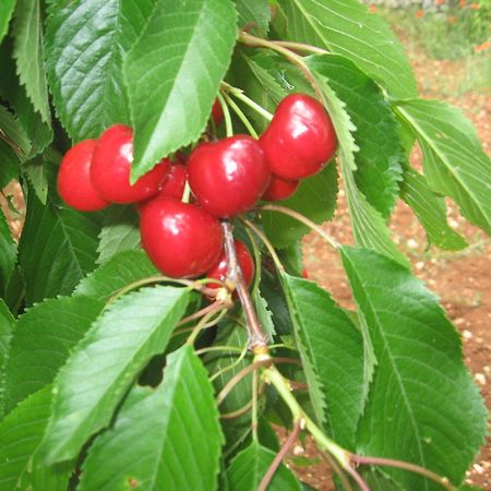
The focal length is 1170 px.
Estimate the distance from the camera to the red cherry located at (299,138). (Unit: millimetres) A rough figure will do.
322
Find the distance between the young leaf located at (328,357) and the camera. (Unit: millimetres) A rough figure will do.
356
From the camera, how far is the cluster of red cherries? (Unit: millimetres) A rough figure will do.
323
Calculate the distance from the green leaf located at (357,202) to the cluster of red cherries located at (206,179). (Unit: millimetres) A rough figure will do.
49
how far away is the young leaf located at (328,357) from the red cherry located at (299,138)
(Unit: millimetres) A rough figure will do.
72
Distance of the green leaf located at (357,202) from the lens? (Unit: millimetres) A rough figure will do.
345
